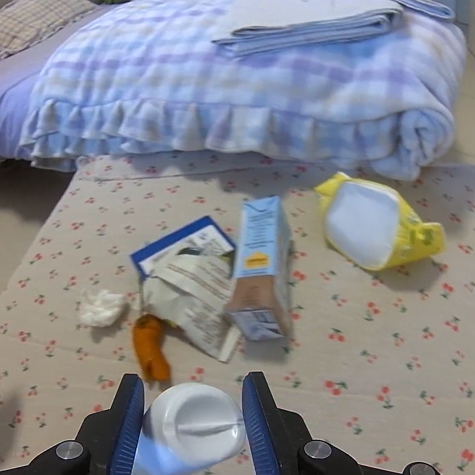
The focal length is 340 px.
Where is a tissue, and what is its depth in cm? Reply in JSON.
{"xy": [102, 305], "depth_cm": 31.0}
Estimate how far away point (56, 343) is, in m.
0.31
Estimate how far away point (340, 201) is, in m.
0.28
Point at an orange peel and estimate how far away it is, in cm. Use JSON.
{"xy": [152, 346], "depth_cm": 27.5}
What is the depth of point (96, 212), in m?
0.41
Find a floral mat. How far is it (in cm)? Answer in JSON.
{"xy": [383, 396], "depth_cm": 21.8}
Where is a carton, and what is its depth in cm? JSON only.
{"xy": [261, 271], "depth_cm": 25.0}
